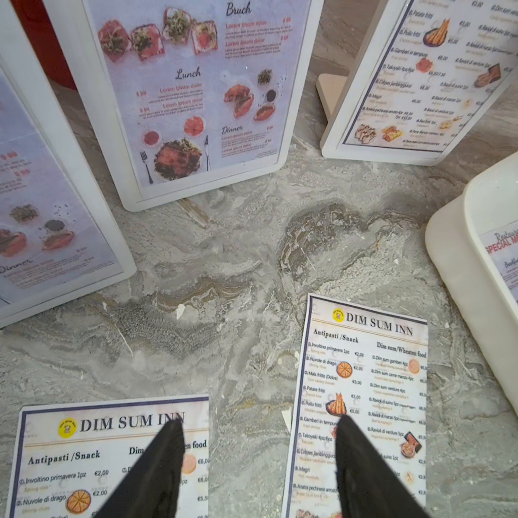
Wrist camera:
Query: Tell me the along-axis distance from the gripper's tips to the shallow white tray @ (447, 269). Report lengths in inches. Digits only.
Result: 8.2
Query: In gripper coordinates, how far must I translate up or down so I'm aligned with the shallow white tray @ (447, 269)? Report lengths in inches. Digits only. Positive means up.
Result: -2.1
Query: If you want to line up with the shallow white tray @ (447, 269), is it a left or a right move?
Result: right
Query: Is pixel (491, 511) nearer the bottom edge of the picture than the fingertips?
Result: yes
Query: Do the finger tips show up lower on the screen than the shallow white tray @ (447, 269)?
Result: yes
